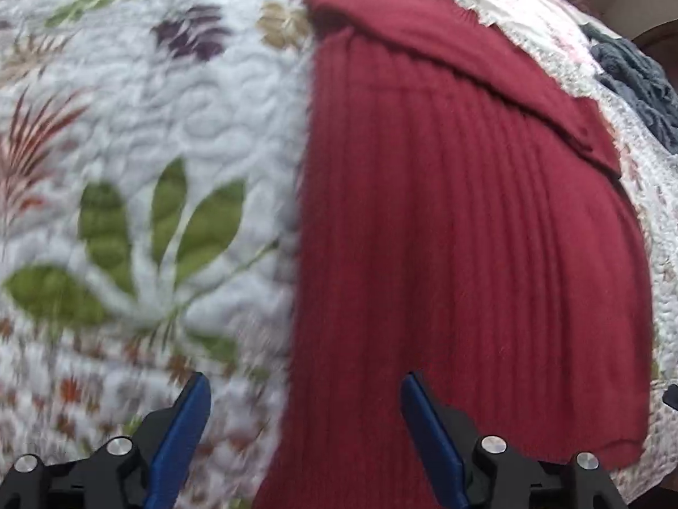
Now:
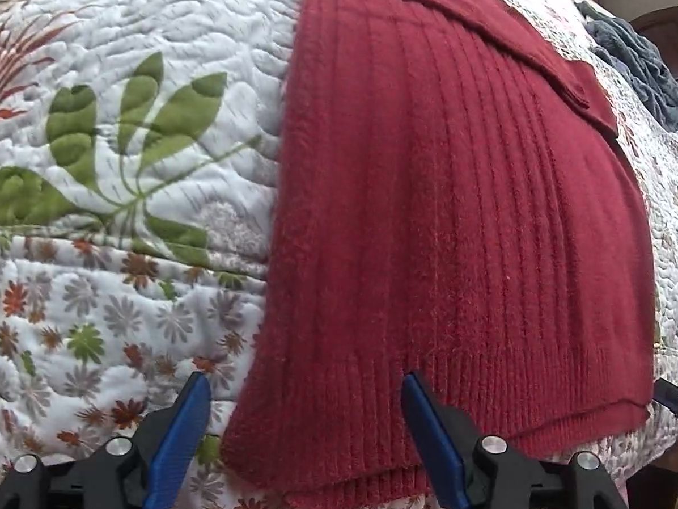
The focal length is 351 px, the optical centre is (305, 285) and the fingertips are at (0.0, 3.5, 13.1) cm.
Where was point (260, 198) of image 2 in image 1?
[281, 301]
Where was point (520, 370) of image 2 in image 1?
[512, 434]
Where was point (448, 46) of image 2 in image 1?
[456, 113]
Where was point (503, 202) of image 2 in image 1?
[503, 276]
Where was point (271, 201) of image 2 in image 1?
[291, 301]
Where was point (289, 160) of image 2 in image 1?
[306, 259]
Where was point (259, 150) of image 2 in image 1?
[280, 249]
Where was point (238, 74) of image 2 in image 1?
[257, 173]
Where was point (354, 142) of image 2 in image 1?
[365, 238]
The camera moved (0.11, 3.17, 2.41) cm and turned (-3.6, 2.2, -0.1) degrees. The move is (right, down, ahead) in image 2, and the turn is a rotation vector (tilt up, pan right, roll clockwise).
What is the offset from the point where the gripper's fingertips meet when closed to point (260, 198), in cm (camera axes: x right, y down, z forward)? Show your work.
In image 1: (281, 301)
Lens distortion: small
With the camera's turn undone = (281, 301) rotated by (3.6, -2.2, 0.1) degrees = (267, 279)
Parallax in y = 279 - 198 = 81 px
Pixels from centre = 279 - 285 = -6 px
Depth = (focal length * move down - pixels from centre * move ahead) / parallax = (351 * 3.17 - (-6) * 2.41) / 81 = (1112.67 - (-14.46)) / 81 = 1127.13 / 81 = 13.9 cm
Right of the camera = (x - centre x) * depth / focal length = (260 - 305) * 13.9 / 351 = -1.8 cm
Down from the camera = (y - centre y) * depth / focal length = (198 - 285) * 13.9 / 351 = -3.4 cm
From the fingertips = (right, down, depth) - fingertips = (-1.8, -3.4, 13.9) - (0.0, 3.5, 13.1) = (-1.8, -6.9, 0.8) cm
Is that point where the fingertips would close? no
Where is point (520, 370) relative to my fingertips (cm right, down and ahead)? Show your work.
In image 1: (512, 434)
Lens distortion: too large to triangulate
Depth by eye: about 16.2 cm
Right of the camera: about 11.8 cm
Down from the camera: about 4.6 cm
From the fingertips = (right, down, depth) - fingertips = (11.8, 4.6, 16.2) - (0.0, 3.5, 13.1) = (11.8, 1.1, 3.1) cm
Is that point where the fingertips would close? no
